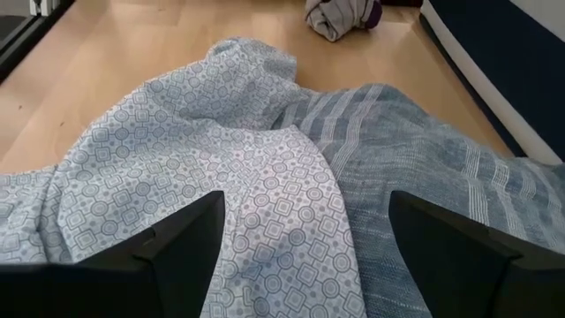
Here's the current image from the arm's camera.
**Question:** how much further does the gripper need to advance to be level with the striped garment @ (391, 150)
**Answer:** ~5.0 cm

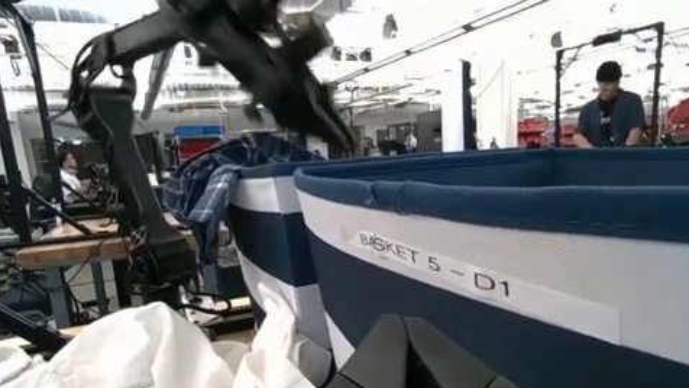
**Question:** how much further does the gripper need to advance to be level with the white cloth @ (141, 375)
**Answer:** ~25.4 cm

